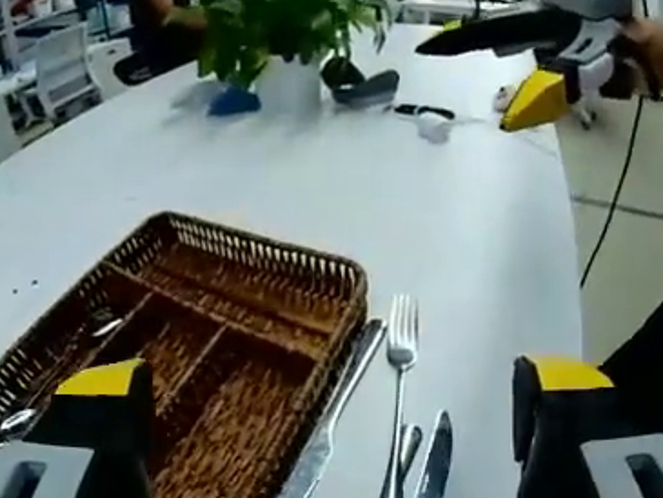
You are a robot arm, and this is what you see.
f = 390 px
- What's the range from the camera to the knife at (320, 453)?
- 25.1 cm
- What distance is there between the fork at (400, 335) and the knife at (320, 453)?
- 12.5 cm
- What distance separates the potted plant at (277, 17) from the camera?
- 55.4 cm
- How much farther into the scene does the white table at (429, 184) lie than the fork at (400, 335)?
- 18.2 cm
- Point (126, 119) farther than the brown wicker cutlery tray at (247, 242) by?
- 43.3 cm
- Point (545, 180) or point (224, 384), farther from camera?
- point (545, 180)
